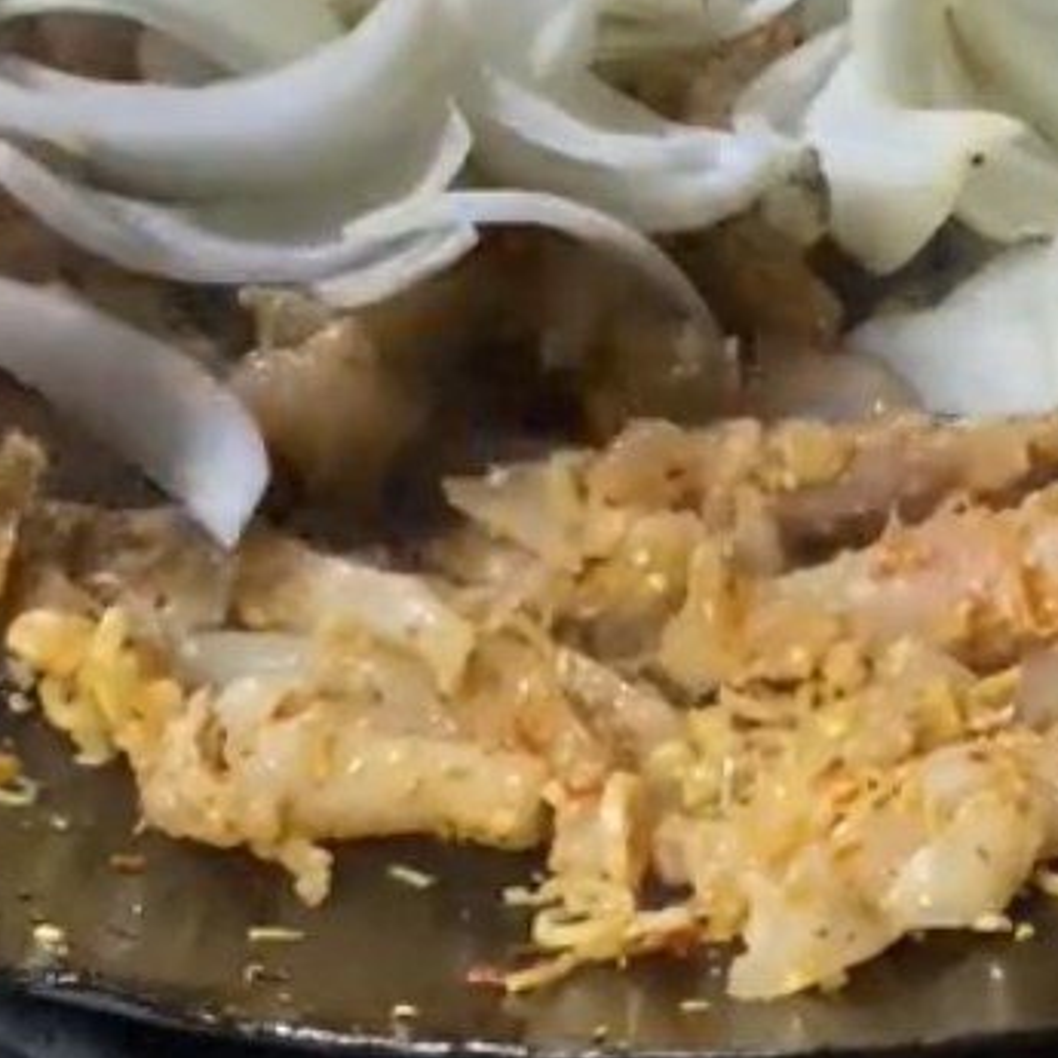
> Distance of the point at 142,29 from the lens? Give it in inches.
Approximately 22 in.
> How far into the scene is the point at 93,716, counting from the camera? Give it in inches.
20 in from the camera.
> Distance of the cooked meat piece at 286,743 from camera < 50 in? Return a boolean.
true
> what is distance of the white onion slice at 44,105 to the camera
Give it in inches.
It's 22 in away.
